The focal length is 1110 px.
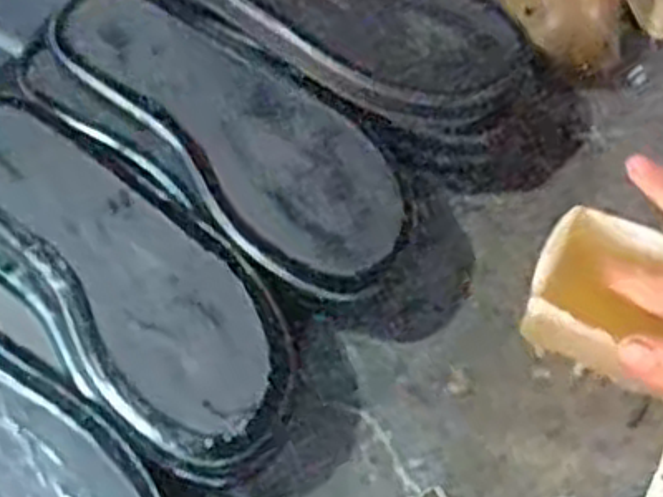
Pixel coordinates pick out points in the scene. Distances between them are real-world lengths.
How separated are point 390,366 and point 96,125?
211mm

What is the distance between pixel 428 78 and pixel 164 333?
204 mm

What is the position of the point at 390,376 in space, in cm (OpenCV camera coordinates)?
(3.2, 6.9, 60.1)

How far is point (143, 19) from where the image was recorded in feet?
2.082

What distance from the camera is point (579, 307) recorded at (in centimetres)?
57.9

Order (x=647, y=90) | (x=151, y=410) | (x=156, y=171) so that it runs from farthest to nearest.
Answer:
(x=647, y=90) → (x=156, y=171) → (x=151, y=410)

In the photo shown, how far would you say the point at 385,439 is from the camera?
0.587 metres

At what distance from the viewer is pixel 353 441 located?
1.914ft

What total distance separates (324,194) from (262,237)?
40 mm

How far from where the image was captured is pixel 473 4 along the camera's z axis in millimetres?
640

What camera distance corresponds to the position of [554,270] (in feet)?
1.939

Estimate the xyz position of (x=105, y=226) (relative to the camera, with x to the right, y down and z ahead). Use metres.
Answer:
(-0.120, -0.012, 0.596)

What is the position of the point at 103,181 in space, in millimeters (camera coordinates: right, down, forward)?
(-123, -36, 607)

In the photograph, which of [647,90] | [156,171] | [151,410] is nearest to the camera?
[151,410]

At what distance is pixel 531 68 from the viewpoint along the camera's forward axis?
65.4 cm

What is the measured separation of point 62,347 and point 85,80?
0.151 meters

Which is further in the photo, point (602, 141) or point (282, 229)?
point (602, 141)

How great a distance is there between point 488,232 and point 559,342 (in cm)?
8.2

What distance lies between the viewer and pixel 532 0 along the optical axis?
0.675 metres

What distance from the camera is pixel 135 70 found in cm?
62.7

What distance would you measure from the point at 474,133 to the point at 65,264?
23.8cm
